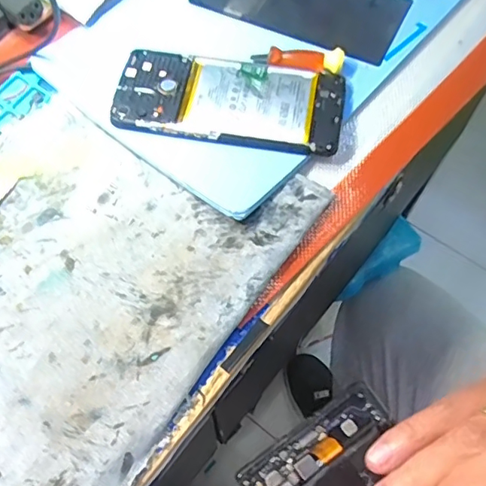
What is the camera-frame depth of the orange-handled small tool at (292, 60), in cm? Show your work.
Opposite edges: (251, 59), (344, 61)
Actual span parallel to the image plane ≈ 6.8 cm
Apparent span = √((344 - 251)² + (61 - 59)²) = 93 px
Focal length ≈ 510 px
Distance from the camera = focal length × actual span / apparent span = 510 × 6.8 / 93 = 37.3 cm
